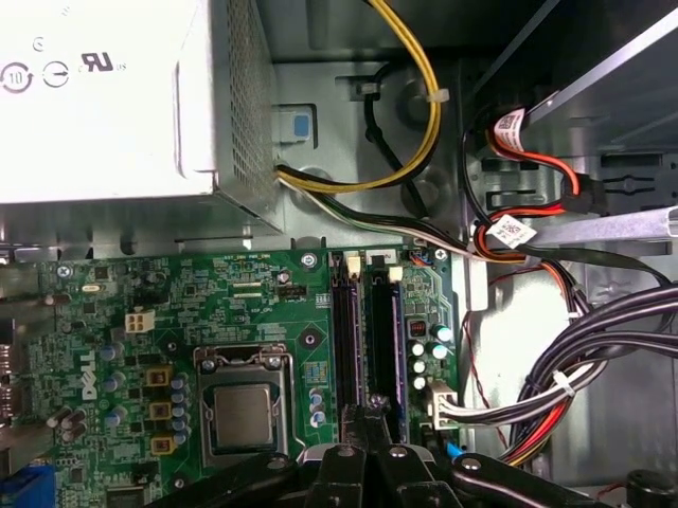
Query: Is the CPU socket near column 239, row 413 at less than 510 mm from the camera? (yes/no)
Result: yes
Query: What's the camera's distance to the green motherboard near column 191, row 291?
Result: about 229 mm
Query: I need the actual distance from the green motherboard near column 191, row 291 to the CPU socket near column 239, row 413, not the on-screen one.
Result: about 71 mm
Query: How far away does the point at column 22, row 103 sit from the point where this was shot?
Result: about 87 mm
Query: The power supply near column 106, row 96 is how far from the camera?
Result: about 88 mm
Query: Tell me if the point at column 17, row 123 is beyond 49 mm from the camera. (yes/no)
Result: yes
